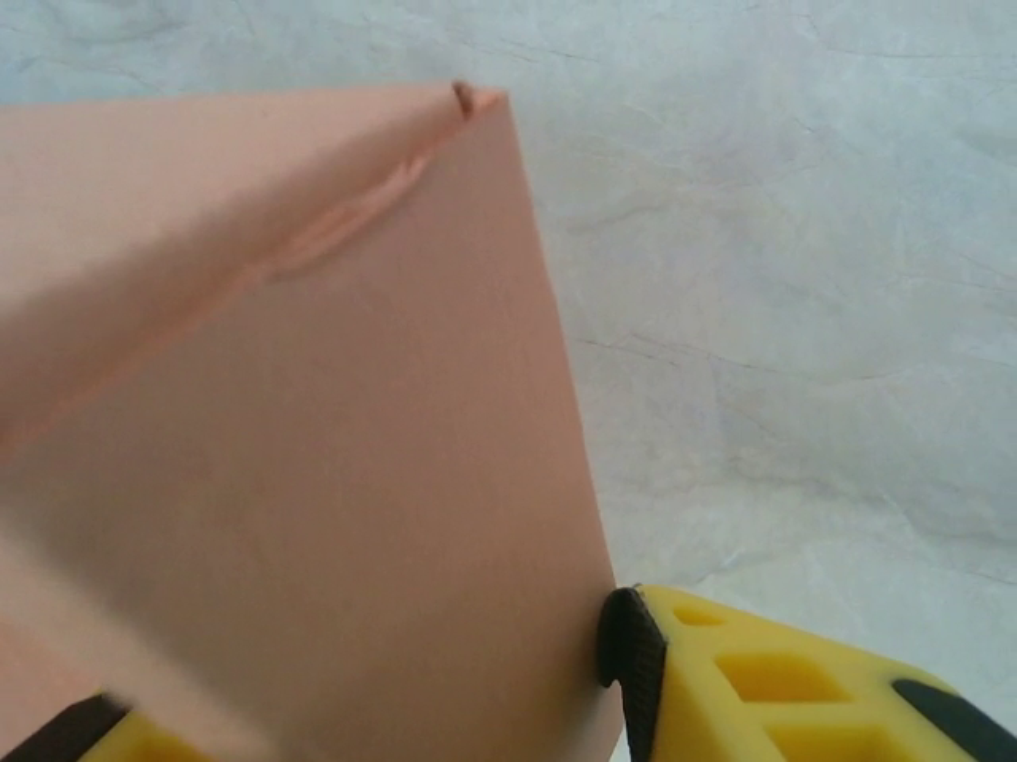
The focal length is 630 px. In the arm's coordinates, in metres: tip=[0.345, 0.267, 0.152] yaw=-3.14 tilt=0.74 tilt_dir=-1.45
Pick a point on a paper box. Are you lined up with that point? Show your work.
Paper box: pixel (297, 511)
Spot straight below the gripper: (511, 618)
Offset right in the picture ≈ -0.014 m
Offset up in the picture ≈ 0.012 m
Picture right, in the arm's axes = (cos(yaw), sin(yaw)) = (cos(-3.14), sin(-3.14)) = (-1.000, -0.002)
Picture up, in the arm's axes = (-sin(yaw), cos(yaw)) = (0.002, -1.000)
Move = offset right * picture right + offset up * picture up = -0.014 * (-1.000, -0.002) + 0.012 * (0.002, -1.000) = (0.014, -0.012) m
Goal = tip + move = (0.345, 0.267) + (0.014, -0.012) = (0.359, 0.255) m
Distance to move = sqrt(0.014^2 + (-0.012)^2) = 0.018 m
Lined up (within 0.02 m)? 0.018 < 0.02, so yes
